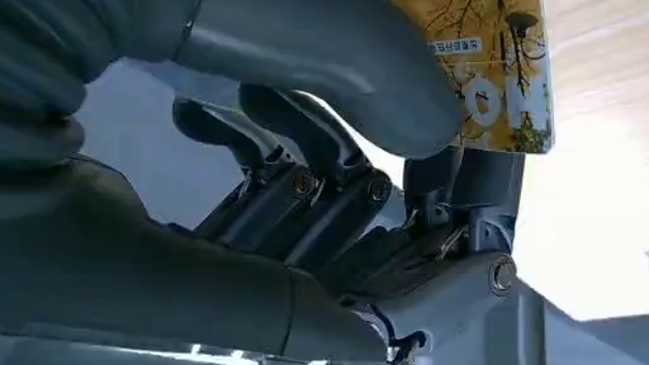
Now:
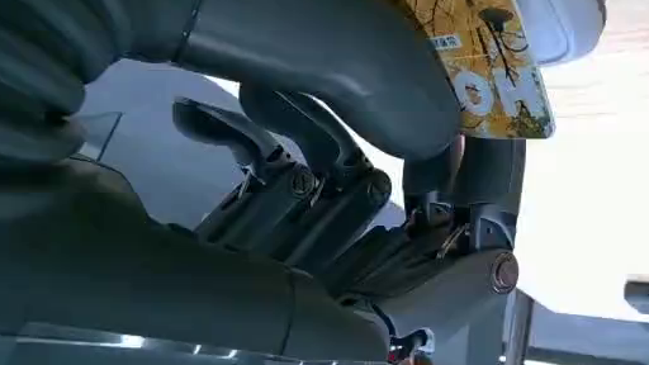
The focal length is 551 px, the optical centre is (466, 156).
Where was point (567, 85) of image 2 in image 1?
out of view
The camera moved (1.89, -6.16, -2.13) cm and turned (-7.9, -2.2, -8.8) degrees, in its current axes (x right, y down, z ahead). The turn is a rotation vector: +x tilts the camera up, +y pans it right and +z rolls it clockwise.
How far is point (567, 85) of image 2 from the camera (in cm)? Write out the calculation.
Same point in image 1: out of view, so can't triangulate
Estimated depth ≈ 20.1 cm
